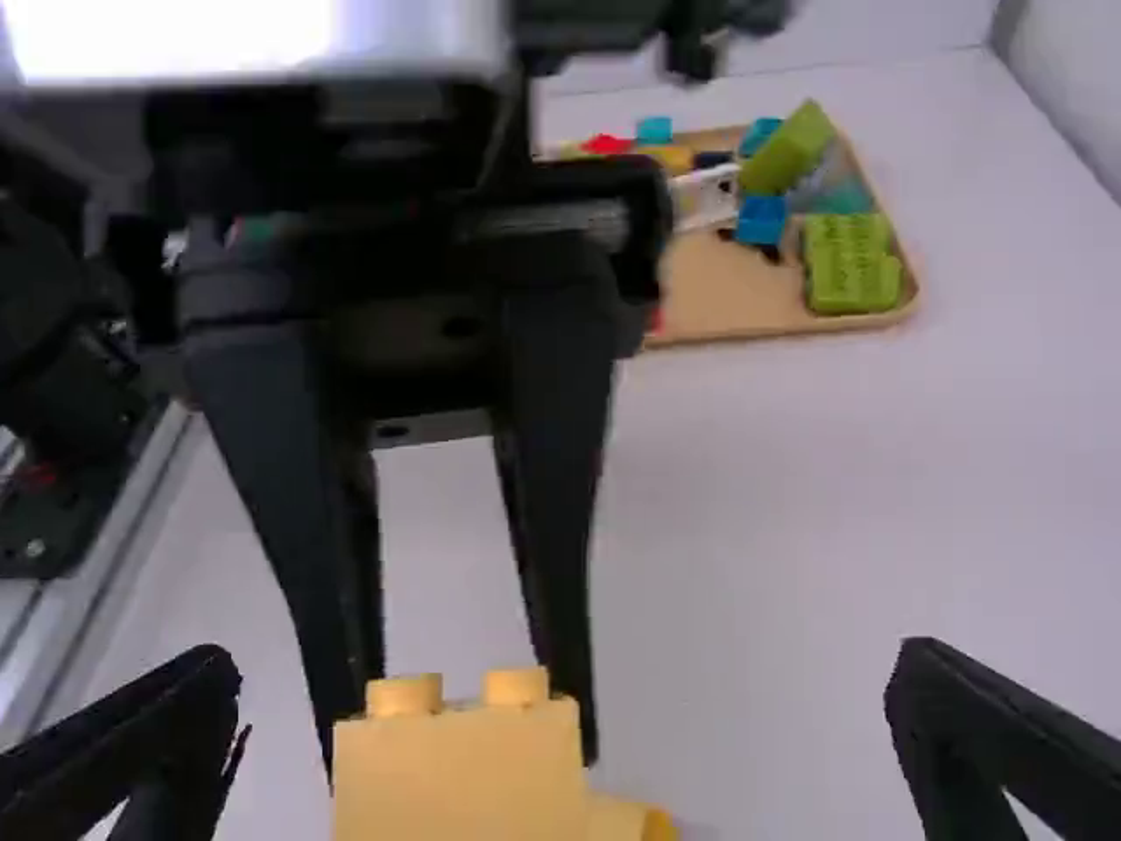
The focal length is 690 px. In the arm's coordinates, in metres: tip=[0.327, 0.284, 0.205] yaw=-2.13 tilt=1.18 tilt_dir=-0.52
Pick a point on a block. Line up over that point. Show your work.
Block: at (459, 778)
Where the gripper would land: (570, 689)
Error right in the picture ~ -0.014 m
Error up in the picture ~ -0.011 m
Picture right, in the arm's axes = (cos(yaw), sin(yaw)) = (cos(-2.13), sin(-2.13)) = (-0.531, -0.848)
Picture up, in the arm's axes = (-sin(yaw), cos(yaw)) = (0.848, -0.531)
Move = error right * picture right + error up * picture up = -0.014 * (-0.531, -0.848) + (-0.011) * (0.848, -0.531) = (-0.002, 0.018) m
Goal = tip + move = (0.327, 0.284) + (-0.002, 0.018) = (0.325, 0.302) m
Length of the move = sqrt((-0.002)**2 + 0.018**2) = 0.018 m
Lined up already (within 0.02 m)? 0.018 < 0.02, so yes
